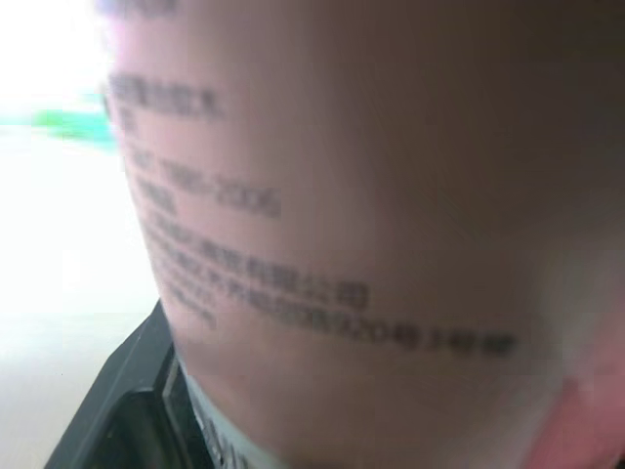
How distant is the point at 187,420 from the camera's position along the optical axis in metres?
0.063

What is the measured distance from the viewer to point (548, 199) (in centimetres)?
4.3

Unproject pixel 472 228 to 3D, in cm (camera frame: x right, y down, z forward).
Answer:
(1.9, -0.1, 4.5)

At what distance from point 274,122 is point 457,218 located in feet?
0.083

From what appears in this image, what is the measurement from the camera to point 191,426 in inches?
2.53

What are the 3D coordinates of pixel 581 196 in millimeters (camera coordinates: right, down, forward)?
(30, -4, 43)

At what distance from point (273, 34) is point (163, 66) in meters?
0.034

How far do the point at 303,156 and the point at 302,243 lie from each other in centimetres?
1.2

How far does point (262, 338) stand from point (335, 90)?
0.125ft

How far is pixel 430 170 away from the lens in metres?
0.044

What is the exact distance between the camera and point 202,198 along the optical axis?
2.35 inches

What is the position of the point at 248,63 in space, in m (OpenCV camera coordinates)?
(-0.008, -0.022, 0.048)

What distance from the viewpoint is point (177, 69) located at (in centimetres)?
6.0

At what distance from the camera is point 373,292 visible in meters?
0.051

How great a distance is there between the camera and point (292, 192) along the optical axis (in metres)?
0.051

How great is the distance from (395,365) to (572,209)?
0.095 ft

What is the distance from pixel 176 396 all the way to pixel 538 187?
2.33 inches

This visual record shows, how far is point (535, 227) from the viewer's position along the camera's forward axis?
1.75 inches
